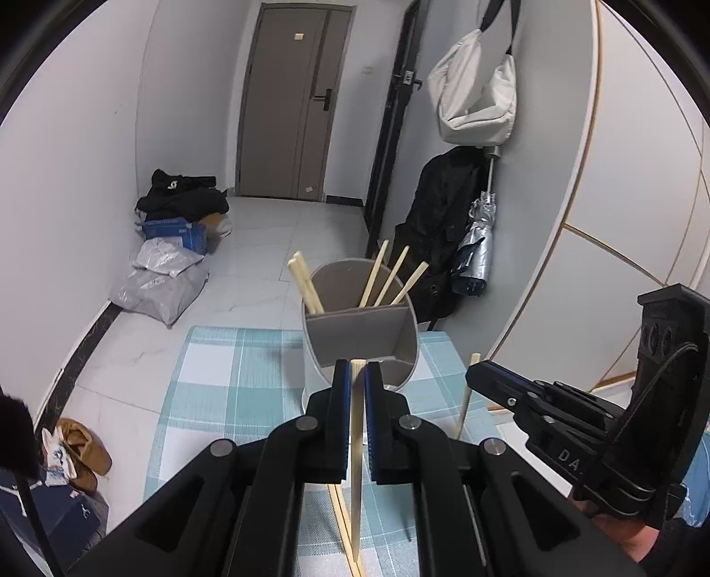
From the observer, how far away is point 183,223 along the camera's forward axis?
104.5cm

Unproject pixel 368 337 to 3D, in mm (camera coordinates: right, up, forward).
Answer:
(14, -36, 282)

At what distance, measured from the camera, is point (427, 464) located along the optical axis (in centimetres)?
6.1

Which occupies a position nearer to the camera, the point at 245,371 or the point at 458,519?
the point at 458,519

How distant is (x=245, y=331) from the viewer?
1.354 feet

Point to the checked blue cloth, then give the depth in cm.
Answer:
(231, 377), 33.6 cm

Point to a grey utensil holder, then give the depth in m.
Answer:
(360, 337), 0.278 m

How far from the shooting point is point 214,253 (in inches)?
55.63

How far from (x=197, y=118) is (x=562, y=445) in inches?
83.63

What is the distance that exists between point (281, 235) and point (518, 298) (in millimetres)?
1563

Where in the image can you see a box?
[55, 512]

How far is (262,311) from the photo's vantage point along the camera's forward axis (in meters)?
1.102

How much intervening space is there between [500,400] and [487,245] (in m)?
0.456

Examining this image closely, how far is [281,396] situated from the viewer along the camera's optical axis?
1.091 feet

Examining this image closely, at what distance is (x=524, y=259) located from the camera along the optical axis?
1.450 feet

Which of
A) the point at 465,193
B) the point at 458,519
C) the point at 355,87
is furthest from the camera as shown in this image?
the point at 355,87

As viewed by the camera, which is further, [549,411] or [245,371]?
[245,371]

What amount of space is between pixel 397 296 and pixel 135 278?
120.0 centimetres

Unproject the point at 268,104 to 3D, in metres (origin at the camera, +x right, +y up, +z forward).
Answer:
(-0.756, 1.761, 1.859)

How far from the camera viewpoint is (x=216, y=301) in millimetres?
1095
